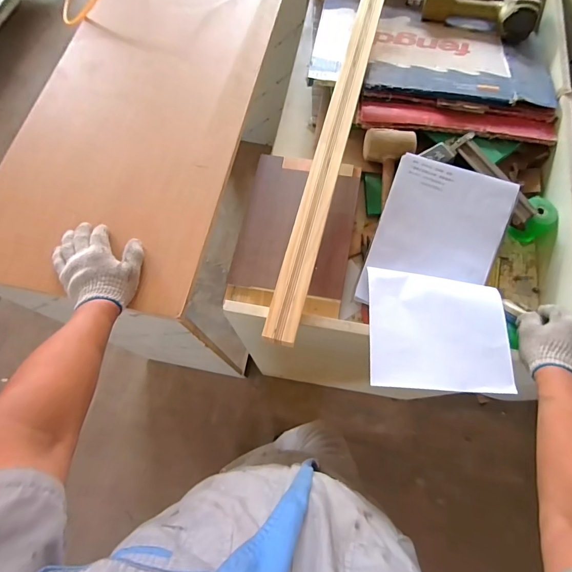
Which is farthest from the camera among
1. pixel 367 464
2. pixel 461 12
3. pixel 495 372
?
pixel 367 464

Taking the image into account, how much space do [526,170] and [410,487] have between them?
3.578ft

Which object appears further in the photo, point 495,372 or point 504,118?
point 504,118

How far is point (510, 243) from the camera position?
70.1cm

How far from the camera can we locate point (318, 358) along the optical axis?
130.6 centimetres

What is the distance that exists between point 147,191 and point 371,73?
0.513m

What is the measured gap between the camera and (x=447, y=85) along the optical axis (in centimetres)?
72.3

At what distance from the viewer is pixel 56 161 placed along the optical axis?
2.170 ft

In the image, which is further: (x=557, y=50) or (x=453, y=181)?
(x=557, y=50)

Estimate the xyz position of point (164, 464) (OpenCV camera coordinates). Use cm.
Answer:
(-43.2, 64.4, 126.3)

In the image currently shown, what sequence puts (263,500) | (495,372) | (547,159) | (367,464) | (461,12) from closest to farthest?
(263,500)
(495,372)
(547,159)
(461,12)
(367,464)

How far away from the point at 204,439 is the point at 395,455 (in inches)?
27.96

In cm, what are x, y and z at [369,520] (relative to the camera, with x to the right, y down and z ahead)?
(9.0, 25.1, 36.3)

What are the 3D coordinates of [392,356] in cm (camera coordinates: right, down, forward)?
(16.5, 11.0, 53.0)

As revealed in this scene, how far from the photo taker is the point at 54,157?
0.665 meters

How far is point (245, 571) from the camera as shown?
226 millimetres

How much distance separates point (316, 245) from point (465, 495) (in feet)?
3.995

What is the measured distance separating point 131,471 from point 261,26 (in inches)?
54.68

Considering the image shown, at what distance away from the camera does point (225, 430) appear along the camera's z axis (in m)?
1.324

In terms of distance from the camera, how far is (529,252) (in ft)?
2.256

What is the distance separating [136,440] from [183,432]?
16.6 cm

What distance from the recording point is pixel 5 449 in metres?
0.311

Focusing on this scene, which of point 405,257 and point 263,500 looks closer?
point 263,500
